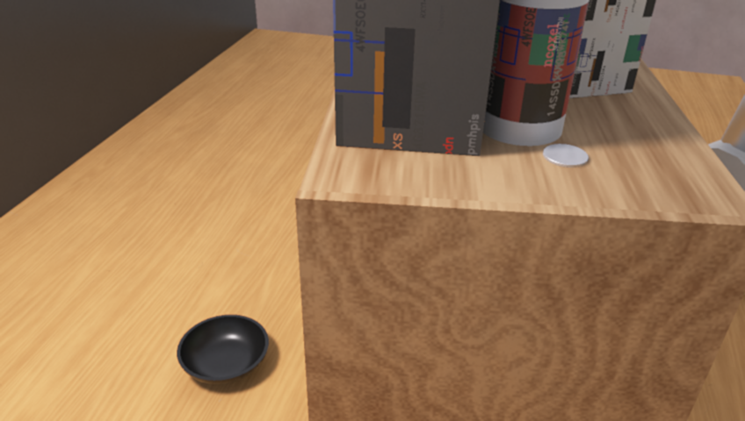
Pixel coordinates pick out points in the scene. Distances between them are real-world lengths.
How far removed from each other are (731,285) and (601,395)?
0.105 m

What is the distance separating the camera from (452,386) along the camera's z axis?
39.6 cm

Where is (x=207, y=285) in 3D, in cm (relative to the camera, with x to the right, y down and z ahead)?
(-17.3, 7.9, 66.0)

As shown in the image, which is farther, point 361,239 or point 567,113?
point 567,113

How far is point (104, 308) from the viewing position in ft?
2.062

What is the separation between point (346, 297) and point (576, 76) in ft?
0.735

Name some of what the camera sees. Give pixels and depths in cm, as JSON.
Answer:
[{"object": "bowl", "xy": [222, 348], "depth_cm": 58.0}]

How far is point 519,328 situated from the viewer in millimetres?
365

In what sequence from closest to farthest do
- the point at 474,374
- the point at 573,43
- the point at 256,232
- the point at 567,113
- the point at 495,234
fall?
the point at 495,234
the point at 573,43
the point at 474,374
the point at 567,113
the point at 256,232

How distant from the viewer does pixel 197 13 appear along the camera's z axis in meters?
1.131

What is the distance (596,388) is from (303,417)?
246mm

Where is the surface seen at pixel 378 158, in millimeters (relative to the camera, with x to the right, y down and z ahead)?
(3, -30, 367)

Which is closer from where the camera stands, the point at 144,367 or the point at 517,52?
the point at 517,52

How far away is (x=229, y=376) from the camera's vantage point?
1.738ft

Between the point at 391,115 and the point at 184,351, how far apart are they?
323mm

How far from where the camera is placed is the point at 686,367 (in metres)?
0.370

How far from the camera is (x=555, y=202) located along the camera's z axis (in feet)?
1.084

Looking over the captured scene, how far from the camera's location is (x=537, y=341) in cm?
36.9
